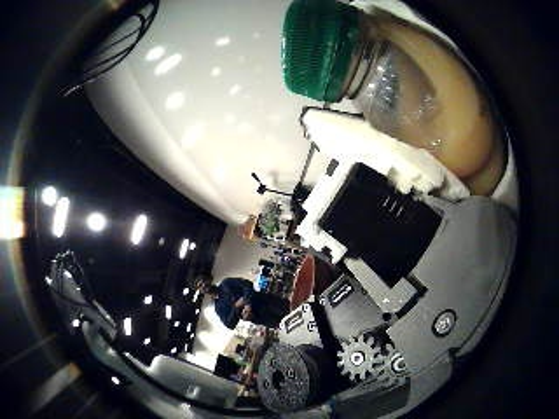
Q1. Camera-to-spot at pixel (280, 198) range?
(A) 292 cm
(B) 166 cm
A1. B

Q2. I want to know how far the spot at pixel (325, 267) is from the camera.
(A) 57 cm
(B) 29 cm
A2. B

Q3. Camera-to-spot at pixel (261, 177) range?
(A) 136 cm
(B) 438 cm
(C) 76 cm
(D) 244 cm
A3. A

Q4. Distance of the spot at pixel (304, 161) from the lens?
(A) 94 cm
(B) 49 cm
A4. A

